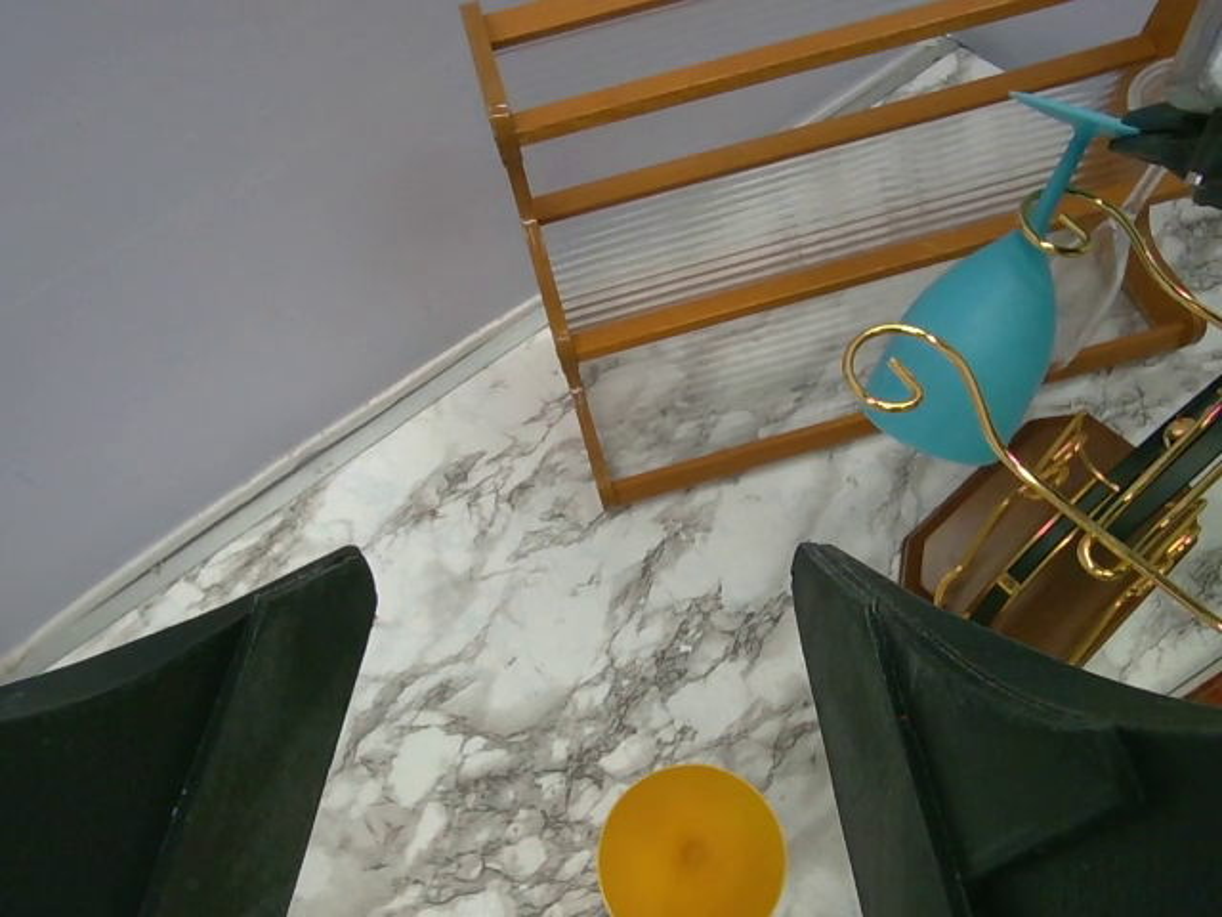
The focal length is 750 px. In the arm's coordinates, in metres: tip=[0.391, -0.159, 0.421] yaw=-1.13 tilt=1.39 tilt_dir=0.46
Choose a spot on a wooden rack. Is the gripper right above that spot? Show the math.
Wooden rack: pixel (583, 342)
Spot straight below the gripper: (667, 792)
Gap right in the image: about -0.036 m
Gap up in the image: about 0.245 m
Image right, in the arm's axes = (cos(yaw), sin(yaw)) = (cos(-1.13), sin(-1.13)) = (0.427, -0.904)
Image up, in the arm's axes = (-sin(yaw), cos(yaw)) = (0.904, 0.427)
Move = gap right * image right + gap up * image up = -0.036 * (0.427, -0.904) + 0.245 * (0.904, 0.427) = (0.206, 0.137) m
Goal = tip + move = (0.391, -0.159) + (0.206, 0.137) = (0.597, -0.022) m
Distance to move = sqrt(0.206^2 + 0.137^2) = 0.247 m
Lined up (within 0.02 m)? 0.247 >= 0.02, so no
